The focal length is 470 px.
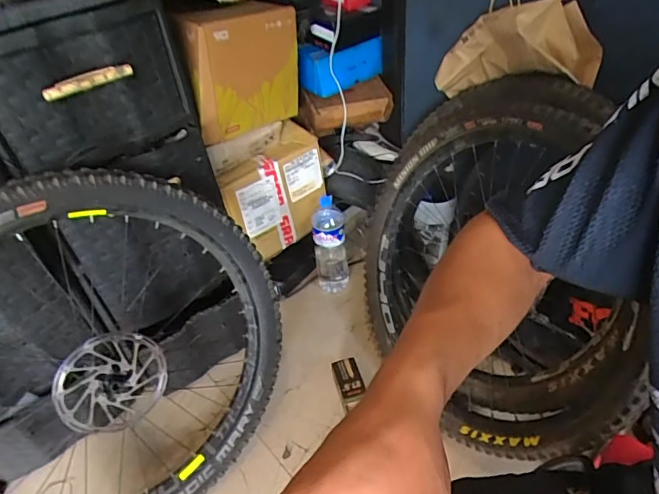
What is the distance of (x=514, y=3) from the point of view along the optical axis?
0.908 metres

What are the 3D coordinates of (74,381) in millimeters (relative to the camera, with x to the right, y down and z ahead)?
(-408, 215, 757)

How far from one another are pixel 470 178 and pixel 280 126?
0.473 meters

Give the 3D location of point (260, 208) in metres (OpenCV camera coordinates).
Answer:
(-0.170, -0.094, 1.166)

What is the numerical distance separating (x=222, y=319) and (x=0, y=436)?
0.489 metres

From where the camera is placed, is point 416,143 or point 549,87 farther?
point 416,143

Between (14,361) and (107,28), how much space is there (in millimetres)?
633

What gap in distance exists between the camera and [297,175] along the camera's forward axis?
118.2 centimetres

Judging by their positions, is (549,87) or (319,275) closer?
(549,87)

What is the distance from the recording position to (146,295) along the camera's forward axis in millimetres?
1037

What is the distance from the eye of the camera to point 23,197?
0.692 m

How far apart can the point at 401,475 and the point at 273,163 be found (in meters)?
0.977

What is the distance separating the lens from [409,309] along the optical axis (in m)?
1.208

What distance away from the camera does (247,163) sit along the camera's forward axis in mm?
1136

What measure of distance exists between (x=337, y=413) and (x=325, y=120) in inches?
29.11

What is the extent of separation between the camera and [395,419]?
23.1cm

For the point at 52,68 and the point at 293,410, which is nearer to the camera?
the point at 52,68

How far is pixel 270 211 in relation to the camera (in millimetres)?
1192

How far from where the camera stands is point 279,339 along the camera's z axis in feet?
3.346

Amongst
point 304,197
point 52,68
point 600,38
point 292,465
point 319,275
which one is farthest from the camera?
point 319,275

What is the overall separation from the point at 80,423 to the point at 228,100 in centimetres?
68.1

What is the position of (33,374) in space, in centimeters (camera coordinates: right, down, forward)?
(-58.7, 25.4, 94.1)

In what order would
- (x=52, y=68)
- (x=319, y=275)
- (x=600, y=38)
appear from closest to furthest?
(x=52, y=68) → (x=600, y=38) → (x=319, y=275)
